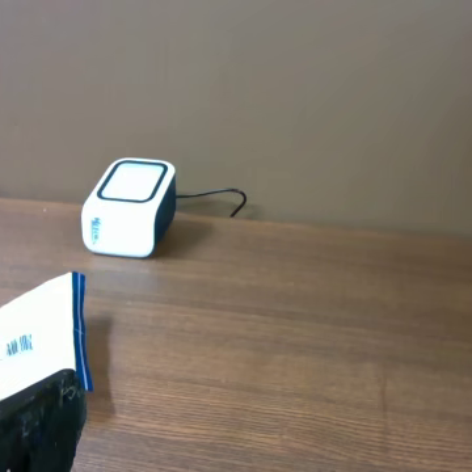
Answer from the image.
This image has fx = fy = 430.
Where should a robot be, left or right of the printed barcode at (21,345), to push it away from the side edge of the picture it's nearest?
left
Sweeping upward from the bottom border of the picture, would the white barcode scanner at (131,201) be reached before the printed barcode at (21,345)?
no
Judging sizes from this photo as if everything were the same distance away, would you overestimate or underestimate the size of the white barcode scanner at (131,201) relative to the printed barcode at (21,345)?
underestimate
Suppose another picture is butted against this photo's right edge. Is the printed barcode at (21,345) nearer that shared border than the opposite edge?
no
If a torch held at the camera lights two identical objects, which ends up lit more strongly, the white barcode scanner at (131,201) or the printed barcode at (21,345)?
the printed barcode
